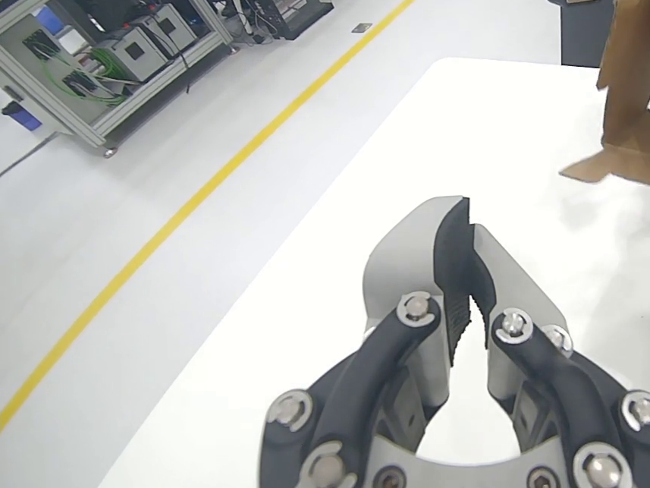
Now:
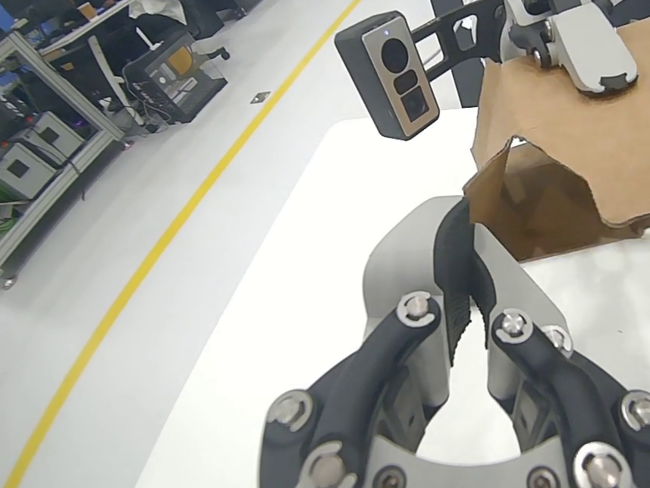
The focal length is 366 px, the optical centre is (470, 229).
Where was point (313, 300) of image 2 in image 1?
[390, 221]
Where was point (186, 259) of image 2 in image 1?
[268, 166]
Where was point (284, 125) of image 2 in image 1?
[378, 59]
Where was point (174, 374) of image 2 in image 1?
[239, 265]
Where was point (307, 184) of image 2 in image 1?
[403, 111]
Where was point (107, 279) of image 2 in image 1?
[197, 168]
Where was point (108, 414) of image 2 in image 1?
[176, 286]
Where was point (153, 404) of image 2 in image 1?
[217, 286]
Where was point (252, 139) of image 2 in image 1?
[347, 67]
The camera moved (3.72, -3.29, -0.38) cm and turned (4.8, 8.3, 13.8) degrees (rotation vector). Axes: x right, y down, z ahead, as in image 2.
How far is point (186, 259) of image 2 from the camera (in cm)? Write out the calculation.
Match in image 1: (268, 166)
Lens distortion: too large to triangulate
Depth ≈ 160.1 cm
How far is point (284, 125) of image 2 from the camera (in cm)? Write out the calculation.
Match in image 1: (378, 59)
Lens distortion: small
Without the rotation = (378, 59) rotated by (-4.8, -8.3, -13.8) degrees = (288, 120)
Disparity in y = 120 - 125 = -5 px, too small to triangulate
Depth ≈ 207.7 cm
